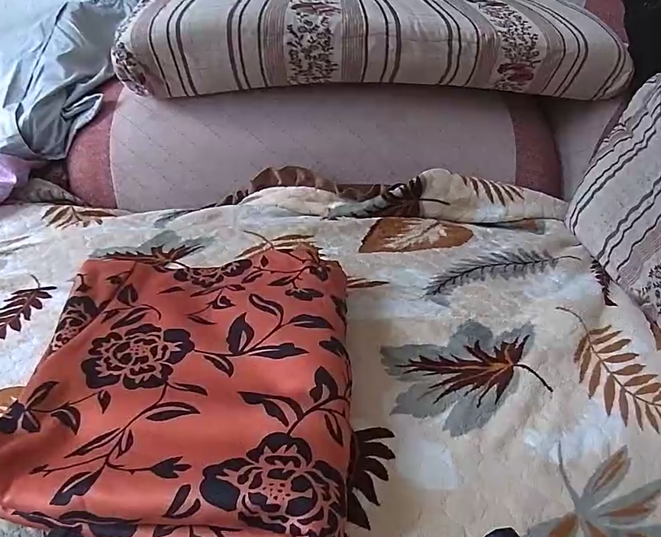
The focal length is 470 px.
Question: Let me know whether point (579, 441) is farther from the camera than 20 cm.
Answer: Yes.

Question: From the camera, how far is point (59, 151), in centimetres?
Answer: Roughly 68.0 cm.

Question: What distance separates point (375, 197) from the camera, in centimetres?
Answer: Roughly 63.7 cm.

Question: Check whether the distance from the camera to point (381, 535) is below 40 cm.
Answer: Yes.

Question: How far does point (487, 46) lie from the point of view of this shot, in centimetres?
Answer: Roughly 56.8 cm.

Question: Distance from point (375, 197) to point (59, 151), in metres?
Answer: Roughly 0.516 m.

